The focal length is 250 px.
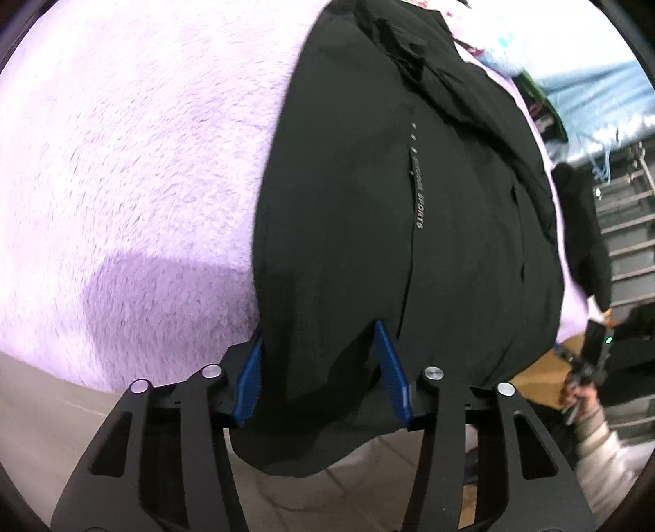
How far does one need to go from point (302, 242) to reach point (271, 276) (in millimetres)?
20

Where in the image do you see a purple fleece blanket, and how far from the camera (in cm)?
[135, 172], 8.4 cm

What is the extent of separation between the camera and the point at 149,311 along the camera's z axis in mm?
87

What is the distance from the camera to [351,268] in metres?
0.118

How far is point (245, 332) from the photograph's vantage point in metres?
0.103

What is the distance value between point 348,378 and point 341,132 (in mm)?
128

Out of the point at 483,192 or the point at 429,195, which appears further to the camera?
the point at 483,192

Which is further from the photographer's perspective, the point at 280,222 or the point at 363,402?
the point at 363,402

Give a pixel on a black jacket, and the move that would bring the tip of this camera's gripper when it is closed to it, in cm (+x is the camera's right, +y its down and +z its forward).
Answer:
[368, 229], offset (2.3, -5.5, -0.6)

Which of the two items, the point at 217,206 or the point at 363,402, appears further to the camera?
the point at 363,402

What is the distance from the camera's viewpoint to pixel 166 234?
0.090 m

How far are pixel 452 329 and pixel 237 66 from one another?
9.05 inches

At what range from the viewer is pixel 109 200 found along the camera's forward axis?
78mm

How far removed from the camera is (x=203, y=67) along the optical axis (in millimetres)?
102

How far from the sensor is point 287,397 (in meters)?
0.109

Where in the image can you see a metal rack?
[630,246]

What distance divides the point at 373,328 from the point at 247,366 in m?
0.068

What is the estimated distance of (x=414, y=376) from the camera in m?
0.076

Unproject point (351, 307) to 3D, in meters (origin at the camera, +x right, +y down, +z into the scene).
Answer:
(0.013, 0.018, 0.118)

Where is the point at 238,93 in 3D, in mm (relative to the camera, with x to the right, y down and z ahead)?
(-47, -98, 111)
